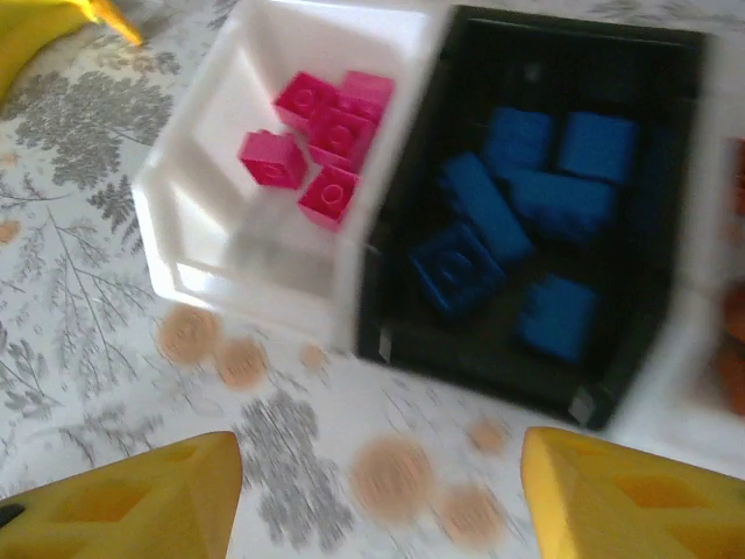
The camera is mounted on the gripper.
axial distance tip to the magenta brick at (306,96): 0.249m
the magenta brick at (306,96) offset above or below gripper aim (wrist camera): 0.055m up
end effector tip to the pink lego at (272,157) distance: 0.216m
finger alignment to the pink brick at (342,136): 0.020m to the left, 0.033m up
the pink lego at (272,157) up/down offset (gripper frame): 0.023m up
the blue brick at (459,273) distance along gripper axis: 0.130m
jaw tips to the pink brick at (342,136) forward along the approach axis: 0.222m
